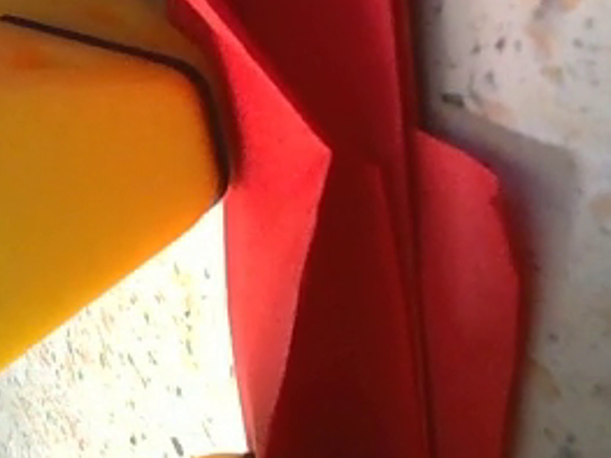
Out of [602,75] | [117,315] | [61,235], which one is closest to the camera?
[602,75]

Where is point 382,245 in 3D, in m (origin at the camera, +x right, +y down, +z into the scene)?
(0.006, 0.001, 0.073)

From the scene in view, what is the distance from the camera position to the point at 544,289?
64 mm

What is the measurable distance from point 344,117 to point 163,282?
6.2cm

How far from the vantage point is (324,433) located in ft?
0.288

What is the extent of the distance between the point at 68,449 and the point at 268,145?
0.151 m

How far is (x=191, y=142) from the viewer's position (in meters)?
0.084

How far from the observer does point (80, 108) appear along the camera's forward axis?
0.077 meters

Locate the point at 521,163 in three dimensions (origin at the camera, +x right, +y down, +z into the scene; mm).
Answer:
(14, -4, 62)

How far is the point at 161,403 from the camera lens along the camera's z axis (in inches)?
5.60

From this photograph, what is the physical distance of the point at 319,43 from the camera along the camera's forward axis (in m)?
0.071

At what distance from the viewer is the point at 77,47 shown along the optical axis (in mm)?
83

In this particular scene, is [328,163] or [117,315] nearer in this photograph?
[328,163]

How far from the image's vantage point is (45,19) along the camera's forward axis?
0.291 feet

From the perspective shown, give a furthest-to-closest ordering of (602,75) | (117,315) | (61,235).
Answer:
(117,315)
(61,235)
(602,75)

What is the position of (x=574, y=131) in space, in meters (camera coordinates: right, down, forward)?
(0.017, -0.006, 0.057)

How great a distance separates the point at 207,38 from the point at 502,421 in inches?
1.73

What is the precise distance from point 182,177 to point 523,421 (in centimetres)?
3.7

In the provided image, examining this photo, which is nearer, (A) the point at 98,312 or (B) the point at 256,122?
(B) the point at 256,122

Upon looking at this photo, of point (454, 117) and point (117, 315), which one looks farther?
point (117, 315)

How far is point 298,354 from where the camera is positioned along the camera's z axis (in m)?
0.086
